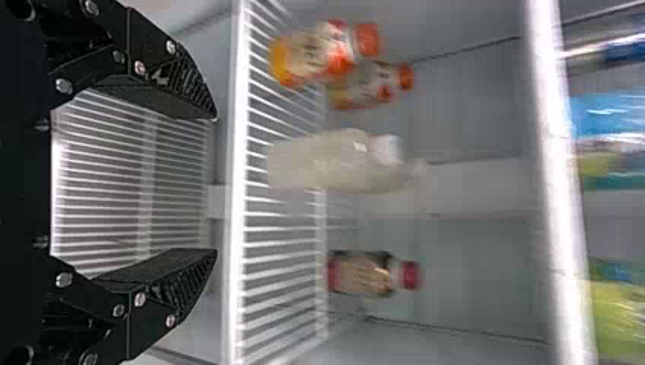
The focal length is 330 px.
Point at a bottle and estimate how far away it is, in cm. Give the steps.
Location: (314, 55)
Edge pixels: (271, 71), (375, 32)
Apparent size = sqrt((375 - 271)**2 + (71 - 32)**2) = 111 px
Real size ~ 13.1 cm
Depth = focal length * real size / apparent size = 330 * 13.1 / 111 = 38.9 cm
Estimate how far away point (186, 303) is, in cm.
14.3
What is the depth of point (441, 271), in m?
0.572
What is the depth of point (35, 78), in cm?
8.3
